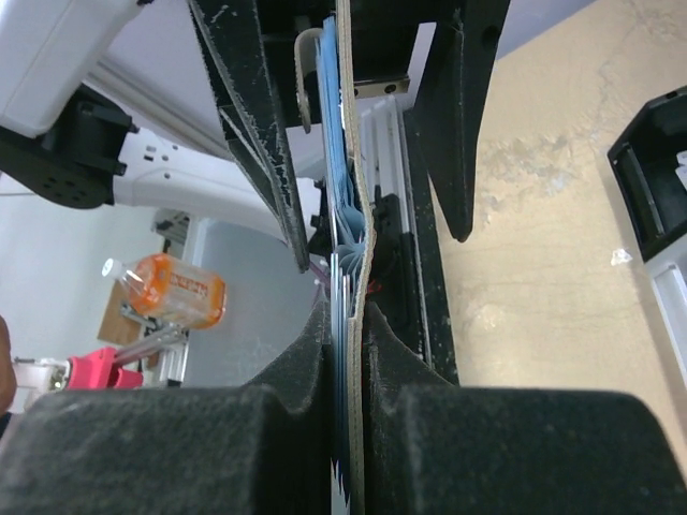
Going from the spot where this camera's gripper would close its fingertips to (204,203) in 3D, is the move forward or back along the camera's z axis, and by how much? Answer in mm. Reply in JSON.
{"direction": "forward", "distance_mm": 268}

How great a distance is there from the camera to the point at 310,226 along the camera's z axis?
1.443 ft

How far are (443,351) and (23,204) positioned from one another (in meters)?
2.840

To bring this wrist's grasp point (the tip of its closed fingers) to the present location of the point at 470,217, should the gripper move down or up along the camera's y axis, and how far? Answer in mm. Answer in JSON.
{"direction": "up", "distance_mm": 36}

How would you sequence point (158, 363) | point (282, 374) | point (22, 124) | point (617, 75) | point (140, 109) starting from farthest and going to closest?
point (158, 363), point (140, 109), point (617, 75), point (22, 124), point (282, 374)

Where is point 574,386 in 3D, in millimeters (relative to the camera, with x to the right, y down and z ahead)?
(202, 111, 375)

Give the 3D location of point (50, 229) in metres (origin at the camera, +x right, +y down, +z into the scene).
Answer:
(-1.799, -0.205, 2.500)

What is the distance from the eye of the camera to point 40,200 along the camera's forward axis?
249.1 cm

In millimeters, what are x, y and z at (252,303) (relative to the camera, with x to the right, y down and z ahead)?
(-170, 70, 735)

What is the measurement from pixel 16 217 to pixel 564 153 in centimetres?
289.0

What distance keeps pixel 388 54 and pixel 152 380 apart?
88.2cm

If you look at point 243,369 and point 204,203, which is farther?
point 243,369

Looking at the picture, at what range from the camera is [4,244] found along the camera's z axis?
2.328 meters

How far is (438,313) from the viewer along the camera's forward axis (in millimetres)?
496

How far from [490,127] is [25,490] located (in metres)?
0.593

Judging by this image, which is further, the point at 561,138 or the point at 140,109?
the point at 140,109

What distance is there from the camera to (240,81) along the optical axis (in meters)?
0.142

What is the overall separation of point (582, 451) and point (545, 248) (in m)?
0.452

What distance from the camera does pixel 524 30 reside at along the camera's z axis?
581 mm

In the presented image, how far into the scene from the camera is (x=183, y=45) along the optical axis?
1.982ft

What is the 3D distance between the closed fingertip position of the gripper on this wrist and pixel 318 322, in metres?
0.032

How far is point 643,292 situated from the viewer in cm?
36.8

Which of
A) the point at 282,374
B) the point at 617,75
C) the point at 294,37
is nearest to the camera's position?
the point at 282,374

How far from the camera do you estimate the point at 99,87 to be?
617mm

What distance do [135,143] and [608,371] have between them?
0.471 meters

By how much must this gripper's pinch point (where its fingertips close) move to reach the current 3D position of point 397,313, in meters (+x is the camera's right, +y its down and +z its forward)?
(0.059, 0.047, 0.371)

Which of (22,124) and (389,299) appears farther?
(389,299)
